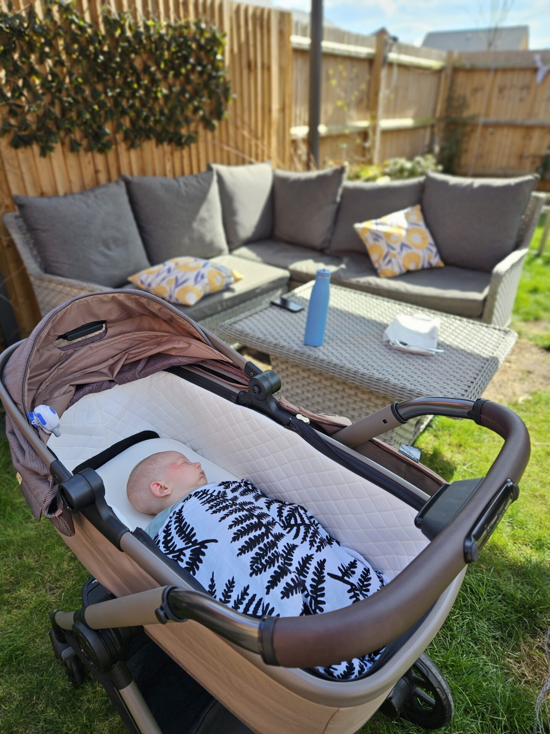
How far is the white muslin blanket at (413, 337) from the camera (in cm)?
208.6
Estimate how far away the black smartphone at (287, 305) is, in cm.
242.8
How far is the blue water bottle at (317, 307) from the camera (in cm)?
202.3
